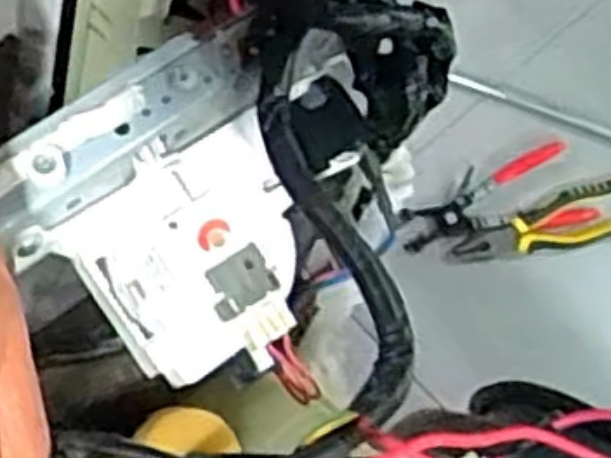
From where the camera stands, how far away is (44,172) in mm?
306

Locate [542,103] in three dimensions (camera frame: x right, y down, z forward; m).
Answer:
(0.215, -0.115, 1.050)

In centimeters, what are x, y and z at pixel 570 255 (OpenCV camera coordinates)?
(22.0, 2.3, 95.7)

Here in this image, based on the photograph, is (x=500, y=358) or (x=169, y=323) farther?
(x=500, y=358)

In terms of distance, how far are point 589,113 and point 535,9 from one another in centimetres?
11.4

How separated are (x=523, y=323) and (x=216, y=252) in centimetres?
70.2

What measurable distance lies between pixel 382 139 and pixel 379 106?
0.012 m

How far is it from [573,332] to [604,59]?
240 millimetres

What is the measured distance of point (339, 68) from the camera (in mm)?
368

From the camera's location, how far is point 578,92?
103.3 cm

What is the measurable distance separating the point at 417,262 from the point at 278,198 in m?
0.699

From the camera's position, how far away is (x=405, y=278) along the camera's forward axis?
1.048 meters

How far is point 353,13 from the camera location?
0.331 m

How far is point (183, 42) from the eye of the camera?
0.335m

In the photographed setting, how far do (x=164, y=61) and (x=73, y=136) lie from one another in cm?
3.6

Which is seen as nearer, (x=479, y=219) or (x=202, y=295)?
(x=202, y=295)

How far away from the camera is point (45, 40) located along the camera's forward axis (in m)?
0.362

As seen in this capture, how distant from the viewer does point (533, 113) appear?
104.5cm

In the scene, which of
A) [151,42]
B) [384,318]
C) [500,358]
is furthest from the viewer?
[500,358]

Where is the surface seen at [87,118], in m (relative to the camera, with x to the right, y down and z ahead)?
(-0.063, -0.032, 0.322)

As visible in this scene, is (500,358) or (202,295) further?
(500,358)

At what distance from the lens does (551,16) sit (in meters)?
1.046

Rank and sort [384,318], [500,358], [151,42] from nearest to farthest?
[384,318] < [151,42] < [500,358]
